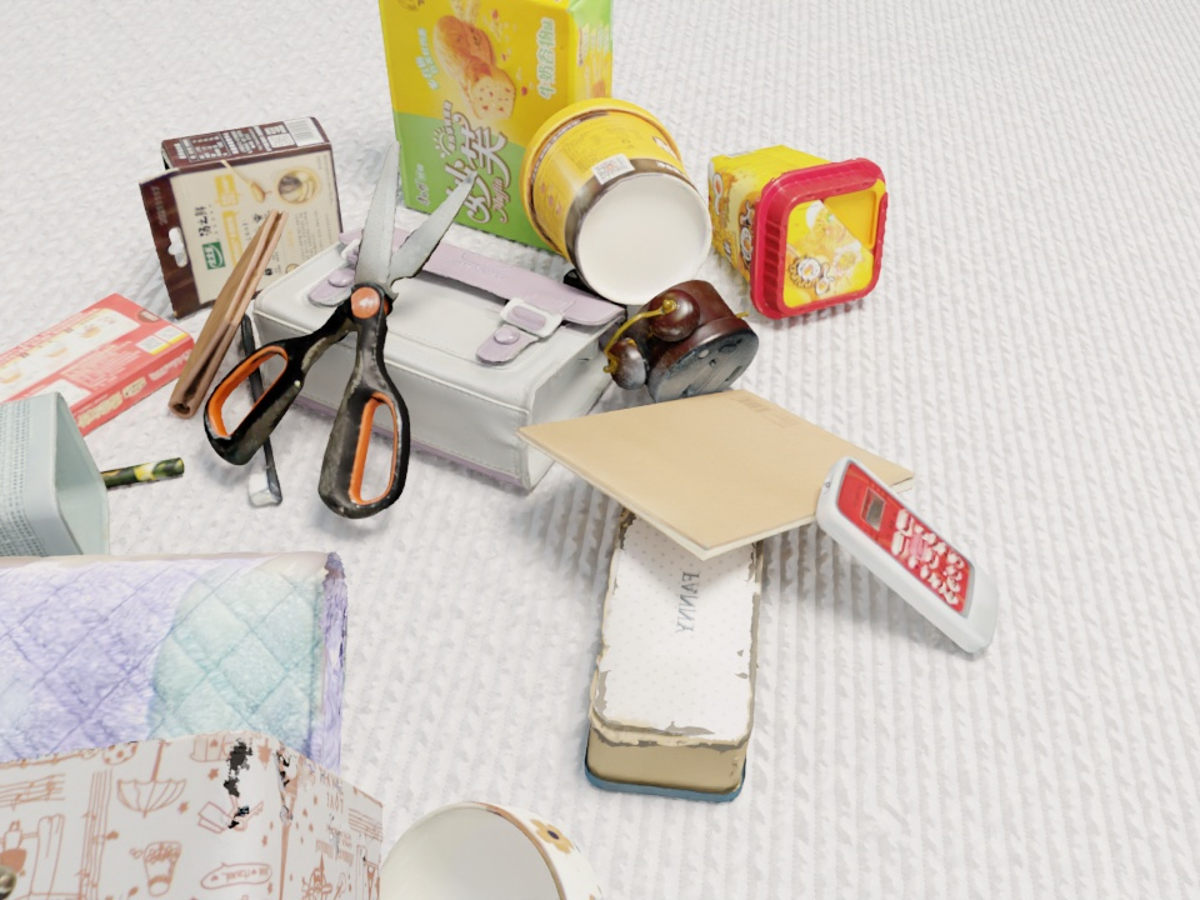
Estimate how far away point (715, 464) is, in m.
0.69
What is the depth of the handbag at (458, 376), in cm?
75.4
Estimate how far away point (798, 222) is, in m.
0.83
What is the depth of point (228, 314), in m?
0.71
